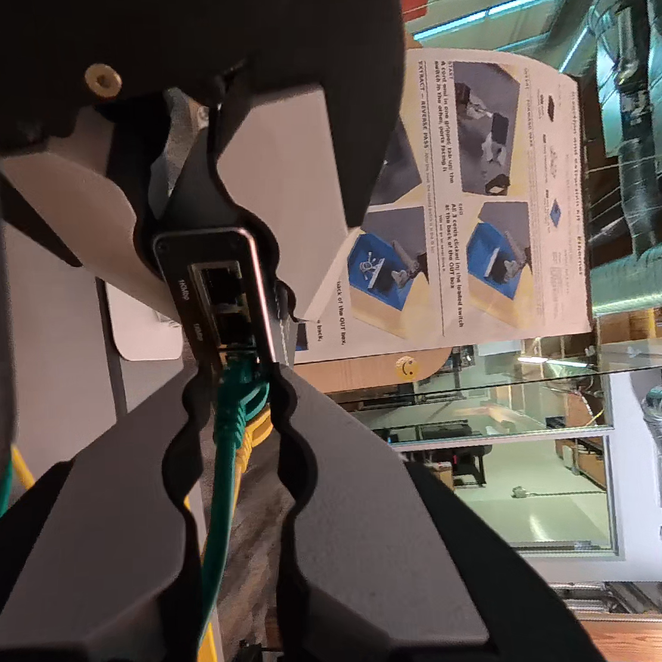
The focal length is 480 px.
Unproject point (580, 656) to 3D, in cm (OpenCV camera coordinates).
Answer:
(3.2, 4.3, 6.3)

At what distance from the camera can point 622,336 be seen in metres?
4.819

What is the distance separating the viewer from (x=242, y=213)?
0.127 meters

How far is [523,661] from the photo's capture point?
6.1 centimetres

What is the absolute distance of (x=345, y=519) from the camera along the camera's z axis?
0.263 feet

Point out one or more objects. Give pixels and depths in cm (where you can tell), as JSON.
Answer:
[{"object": "green ethernet cord", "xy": [220, 493]}, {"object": "printed instruction sheet", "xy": [481, 208], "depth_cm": 53.6}, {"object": "yellow cord", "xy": [254, 434]}]

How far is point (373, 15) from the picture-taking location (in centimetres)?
8.6

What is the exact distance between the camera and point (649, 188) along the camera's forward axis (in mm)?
4195

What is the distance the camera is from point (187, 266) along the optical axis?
128 mm

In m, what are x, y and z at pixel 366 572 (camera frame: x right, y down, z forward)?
(0.005, 0.037, 0.070)

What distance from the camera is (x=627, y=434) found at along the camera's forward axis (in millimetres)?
3822

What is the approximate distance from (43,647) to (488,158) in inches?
22.18
